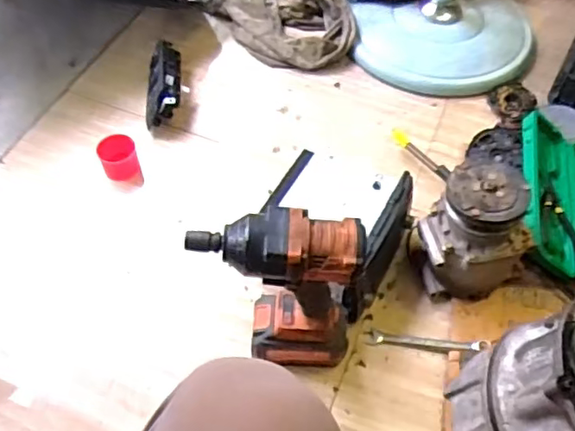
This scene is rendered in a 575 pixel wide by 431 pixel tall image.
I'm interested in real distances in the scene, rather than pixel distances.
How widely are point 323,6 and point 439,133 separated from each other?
413mm

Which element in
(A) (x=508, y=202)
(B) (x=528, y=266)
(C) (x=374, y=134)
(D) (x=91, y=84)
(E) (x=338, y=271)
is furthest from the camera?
(D) (x=91, y=84)

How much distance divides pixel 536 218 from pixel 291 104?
51.6cm

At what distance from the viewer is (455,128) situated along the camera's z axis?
112.9 cm

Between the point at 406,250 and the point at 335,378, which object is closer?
the point at 335,378

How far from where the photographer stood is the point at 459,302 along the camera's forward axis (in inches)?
35.60

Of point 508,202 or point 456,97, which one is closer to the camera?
point 508,202

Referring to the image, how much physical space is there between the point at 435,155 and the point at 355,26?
0.37m

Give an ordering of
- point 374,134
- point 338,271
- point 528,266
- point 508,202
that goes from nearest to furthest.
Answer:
point 338,271 → point 508,202 → point 528,266 → point 374,134

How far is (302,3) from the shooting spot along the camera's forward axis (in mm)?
1327

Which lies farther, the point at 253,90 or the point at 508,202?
the point at 253,90

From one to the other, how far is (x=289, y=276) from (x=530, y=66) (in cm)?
86.6

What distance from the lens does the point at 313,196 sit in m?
0.85

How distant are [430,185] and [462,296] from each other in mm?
209

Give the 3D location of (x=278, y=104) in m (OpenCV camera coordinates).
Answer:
(-0.018, -0.219, 1.182)

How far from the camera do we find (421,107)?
1177 mm

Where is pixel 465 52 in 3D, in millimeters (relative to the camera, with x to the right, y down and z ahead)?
(365, -335, 1223)

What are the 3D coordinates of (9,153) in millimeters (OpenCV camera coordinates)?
(-530, -119, 1139)

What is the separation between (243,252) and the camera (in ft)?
2.07

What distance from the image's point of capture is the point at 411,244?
3.136 feet

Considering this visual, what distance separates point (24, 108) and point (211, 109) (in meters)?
0.38

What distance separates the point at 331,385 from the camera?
2.721 feet

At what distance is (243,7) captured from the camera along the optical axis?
133.3cm
